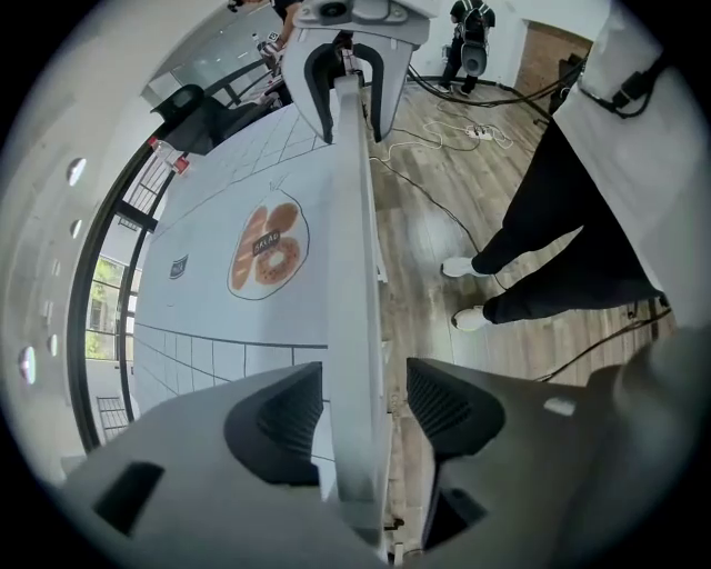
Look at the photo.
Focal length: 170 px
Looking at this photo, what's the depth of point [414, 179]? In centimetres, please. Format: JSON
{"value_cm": 107.9}
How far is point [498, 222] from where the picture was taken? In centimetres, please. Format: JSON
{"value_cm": 87.1}
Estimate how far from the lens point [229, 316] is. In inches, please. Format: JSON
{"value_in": 7.6}
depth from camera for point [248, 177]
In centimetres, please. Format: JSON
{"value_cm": 27.1}
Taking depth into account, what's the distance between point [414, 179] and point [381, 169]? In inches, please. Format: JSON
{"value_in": 11.1}
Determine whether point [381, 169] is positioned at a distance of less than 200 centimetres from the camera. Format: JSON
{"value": true}
